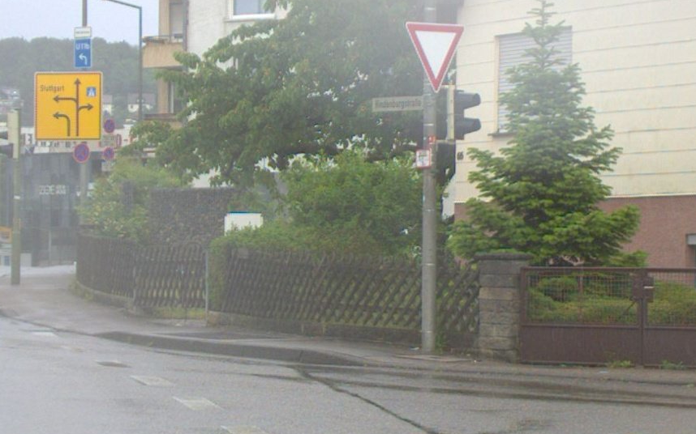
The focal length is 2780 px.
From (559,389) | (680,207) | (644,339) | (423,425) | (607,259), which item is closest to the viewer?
(423,425)

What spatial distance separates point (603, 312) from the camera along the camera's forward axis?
96.3ft

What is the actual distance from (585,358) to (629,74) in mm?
6404

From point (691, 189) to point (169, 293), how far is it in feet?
26.4

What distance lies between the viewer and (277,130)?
40263mm

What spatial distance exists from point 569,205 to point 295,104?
33.5ft

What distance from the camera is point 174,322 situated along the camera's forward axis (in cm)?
3485

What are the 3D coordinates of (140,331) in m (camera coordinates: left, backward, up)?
(2.45, -32.79, -1.35)

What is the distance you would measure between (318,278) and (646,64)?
495cm

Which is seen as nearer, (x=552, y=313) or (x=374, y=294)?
(x=552, y=313)

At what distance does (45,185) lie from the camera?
1934 inches

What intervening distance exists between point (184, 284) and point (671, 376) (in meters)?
11.3

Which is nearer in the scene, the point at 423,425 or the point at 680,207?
the point at 423,425

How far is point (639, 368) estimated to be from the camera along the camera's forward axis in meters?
28.2

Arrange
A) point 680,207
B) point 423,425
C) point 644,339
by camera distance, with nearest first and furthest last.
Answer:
point 423,425 < point 644,339 < point 680,207

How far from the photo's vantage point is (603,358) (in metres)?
28.6

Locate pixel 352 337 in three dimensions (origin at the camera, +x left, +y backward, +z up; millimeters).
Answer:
(-53, -31149, -1340)

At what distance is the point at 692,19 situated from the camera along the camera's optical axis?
33.1 m

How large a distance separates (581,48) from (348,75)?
5706 millimetres

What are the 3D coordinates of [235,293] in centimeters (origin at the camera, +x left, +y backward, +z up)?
(137, -3397, -93)

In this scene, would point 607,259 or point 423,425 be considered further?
point 607,259

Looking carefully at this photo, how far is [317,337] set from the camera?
31.4 meters

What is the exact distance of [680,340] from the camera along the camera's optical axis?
28070 mm
